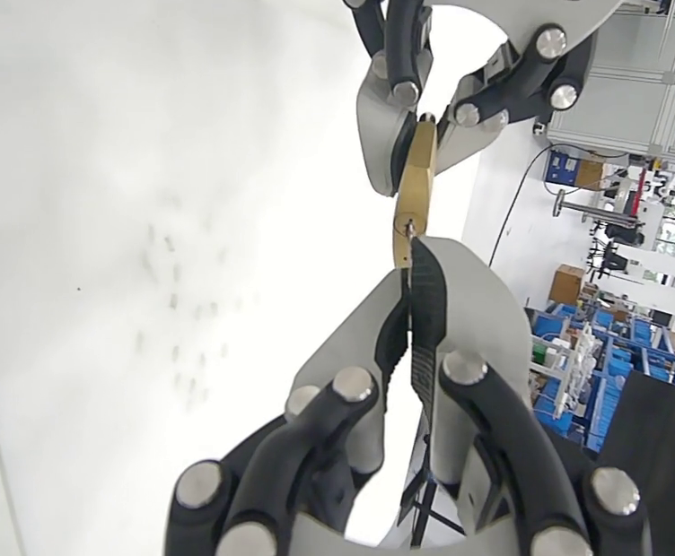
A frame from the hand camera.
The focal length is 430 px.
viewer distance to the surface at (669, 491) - 70.2 inches
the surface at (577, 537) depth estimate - 2.3 inches
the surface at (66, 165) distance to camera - 6.7 inches
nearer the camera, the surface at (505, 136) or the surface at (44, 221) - the surface at (44, 221)
